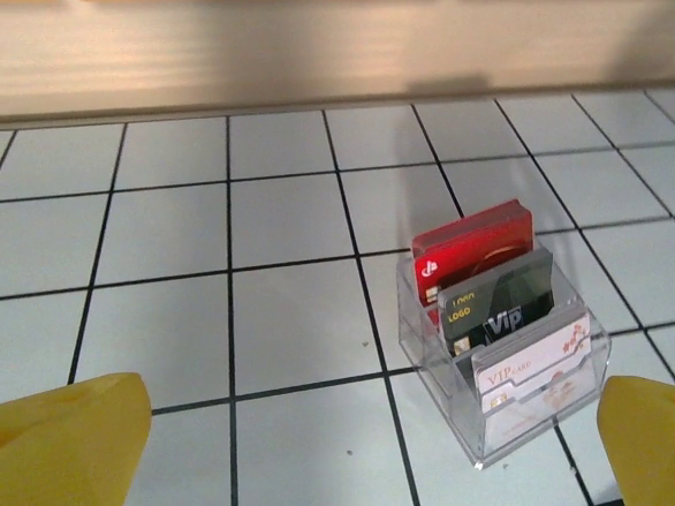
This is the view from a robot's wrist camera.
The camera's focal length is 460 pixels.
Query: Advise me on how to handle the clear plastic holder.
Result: Grip it gently and keep it upright.
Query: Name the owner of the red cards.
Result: Can't tell from the photo.
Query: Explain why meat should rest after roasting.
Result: Resting lets the juices settle back through the meat, so it stays moist when it's sliced.
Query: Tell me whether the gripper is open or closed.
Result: The gripper is open, with its two yellow fingers spread wide apart.
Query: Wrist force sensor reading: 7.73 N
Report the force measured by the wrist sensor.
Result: The wrist sensor measures a force of 7.73 N.
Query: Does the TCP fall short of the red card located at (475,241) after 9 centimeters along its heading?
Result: yes
